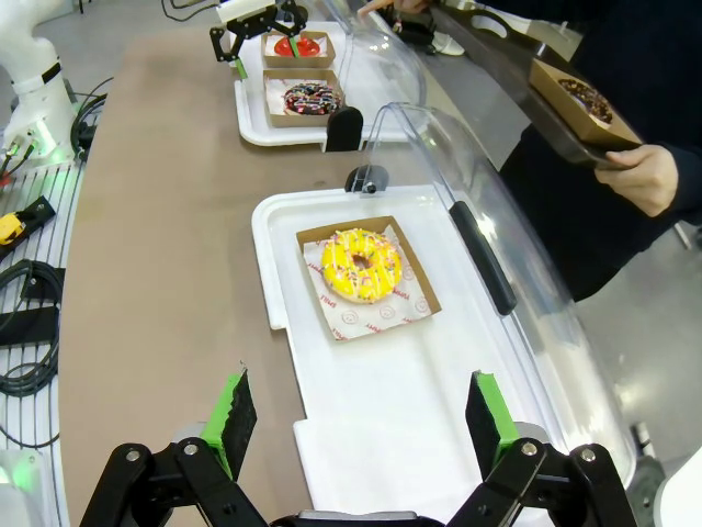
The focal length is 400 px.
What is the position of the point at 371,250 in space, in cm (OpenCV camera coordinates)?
(2.2, -2.5, 46.1)

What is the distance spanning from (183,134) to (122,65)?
0.325m

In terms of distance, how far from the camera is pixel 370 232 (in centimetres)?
48.0

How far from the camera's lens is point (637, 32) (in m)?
0.361

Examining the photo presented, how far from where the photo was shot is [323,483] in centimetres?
32.6

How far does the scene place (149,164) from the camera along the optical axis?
523 millimetres

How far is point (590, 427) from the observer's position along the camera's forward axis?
39.7cm

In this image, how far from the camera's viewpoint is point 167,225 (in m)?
0.470

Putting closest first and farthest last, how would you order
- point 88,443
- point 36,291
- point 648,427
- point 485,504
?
point 485,504, point 88,443, point 36,291, point 648,427

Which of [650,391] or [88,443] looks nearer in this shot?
[88,443]

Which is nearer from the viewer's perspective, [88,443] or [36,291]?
[88,443]

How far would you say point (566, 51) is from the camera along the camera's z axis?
146.34 inches

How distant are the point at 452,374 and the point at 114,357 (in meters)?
0.372

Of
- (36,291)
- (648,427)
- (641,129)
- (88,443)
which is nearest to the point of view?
(88,443)

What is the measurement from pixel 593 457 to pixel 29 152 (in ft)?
3.147

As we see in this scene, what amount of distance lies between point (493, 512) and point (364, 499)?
31.7 cm

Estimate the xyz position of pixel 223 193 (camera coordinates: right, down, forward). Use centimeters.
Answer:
(-17.5, -10.7, 51.3)

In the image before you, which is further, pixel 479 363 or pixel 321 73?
pixel 321 73

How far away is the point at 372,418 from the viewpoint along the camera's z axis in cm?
38.2

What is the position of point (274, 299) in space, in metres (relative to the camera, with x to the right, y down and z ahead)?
(-0.082, 0.028, 0.415)

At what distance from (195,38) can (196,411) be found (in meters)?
0.795

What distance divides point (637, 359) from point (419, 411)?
6.015 feet

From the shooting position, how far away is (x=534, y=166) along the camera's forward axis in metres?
0.619
